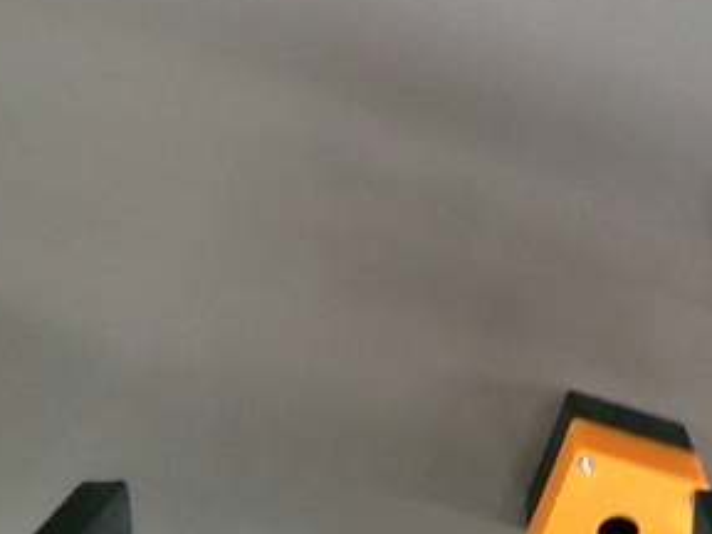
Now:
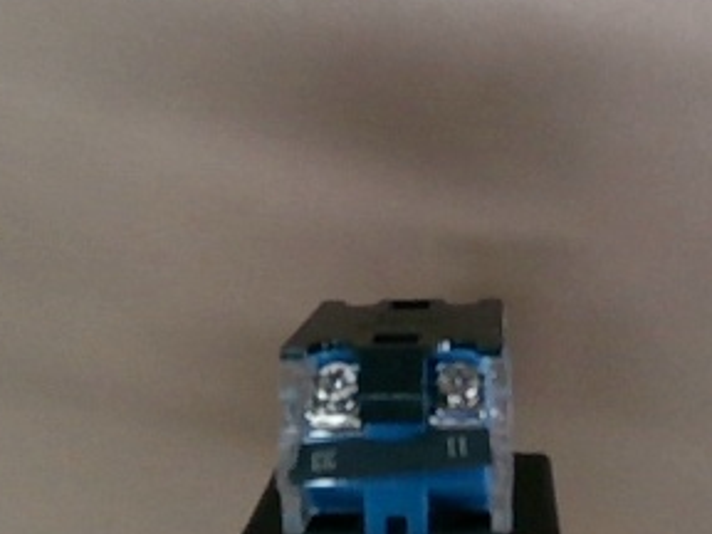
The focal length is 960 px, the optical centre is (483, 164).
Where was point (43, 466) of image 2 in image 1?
[288, 98]
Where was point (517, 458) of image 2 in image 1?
on the gripper
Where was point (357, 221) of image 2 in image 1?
out of view
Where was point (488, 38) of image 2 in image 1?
out of view
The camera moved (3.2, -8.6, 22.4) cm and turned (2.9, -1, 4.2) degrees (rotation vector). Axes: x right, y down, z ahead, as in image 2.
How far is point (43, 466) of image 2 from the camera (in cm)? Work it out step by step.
Match in image 1: (288, 98)
Lens distortion: small
With the camera's turn undone = (288, 98) rotated by (-2.9, 1, -4.2) degrees = (303, 161)
Shift in y = 161 - 466 = -305 px
Pixels from centre = 161 - 164 = -3 px
Depth = (focal length × move down - pixels from centre × move ahead) / shift = (960 × (-8.6) - (-3) × 22.4) / (-305) = (-8256 - (-67.2)) / (-305) = -8188.8 / (-305) = 26.8 cm
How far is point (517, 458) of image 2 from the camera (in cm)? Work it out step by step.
Match in image 1: it moves with the camera, so can't triangulate
Depth by eye ≈ 15.2 cm
